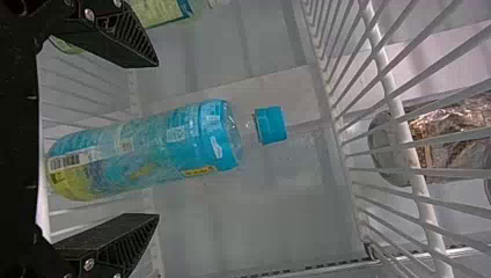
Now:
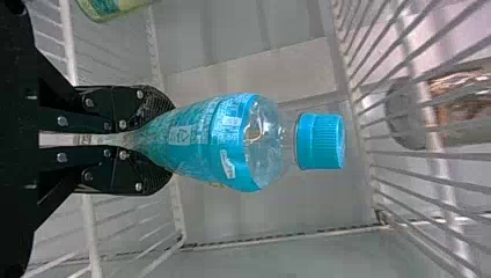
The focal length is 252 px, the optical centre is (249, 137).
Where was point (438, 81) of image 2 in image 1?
[420, 117]
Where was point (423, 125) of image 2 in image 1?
[409, 166]
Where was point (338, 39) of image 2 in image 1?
[320, 68]
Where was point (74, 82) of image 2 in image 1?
hidden
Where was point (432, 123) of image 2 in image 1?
[417, 163]
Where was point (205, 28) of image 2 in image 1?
[187, 55]
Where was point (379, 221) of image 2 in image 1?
[369, 256]
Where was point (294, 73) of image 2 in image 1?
[277, 101]
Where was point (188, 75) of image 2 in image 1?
[168, 103]
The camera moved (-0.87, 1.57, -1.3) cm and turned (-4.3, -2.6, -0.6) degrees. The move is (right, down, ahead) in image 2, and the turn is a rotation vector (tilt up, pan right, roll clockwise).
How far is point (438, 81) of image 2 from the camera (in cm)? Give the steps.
Match in image 1: (420, 117)
Lens distortion: small
With the camera's turn undone = (420, 117) rotated by (4.3, 2.6, 0.6) degrees = (439, 99)
Disparity in y = 99 − 81 = 18 px
Pixels from centre = 99 − 137 = -38 px
Depth = (focal length × move down − pixels from centre × move ahead) ÷ disparity = (252 × 1.57 − (-38) × (-1.3)) ÷ 18 = (395.64 − 49.4) ÷ 18 = 346.24 ÷ 18 = 19.2 cm
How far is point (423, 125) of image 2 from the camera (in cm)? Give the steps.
Match in image 1: (409, 166)
Lens distortion: small
With the camera's turn undone = (409, 166) rotated by (4.3, 2.6, 0.6) degrees = (424, 149)
Disparity in y = 149 − 125 = 24 px
Pixels from centre = 149 − 137 = 12 px
Depth = (focal length × move down − pixels from centre × move ahead) ÷ disparity = (252 × 1.57 − 12 × (-1.3)) ÷ 24 = (395.64 − (-15.6)) ÷ 24 = 411.24 ÷ 24 = 17.1 cm
